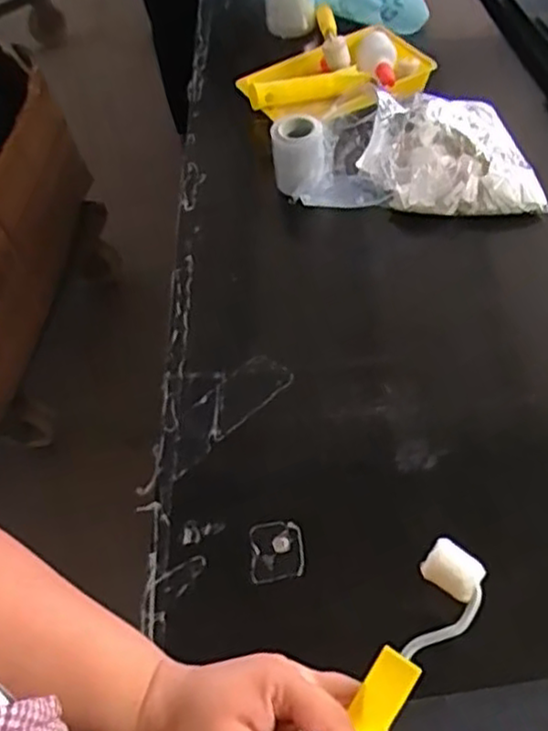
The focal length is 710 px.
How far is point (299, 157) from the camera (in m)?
0.676
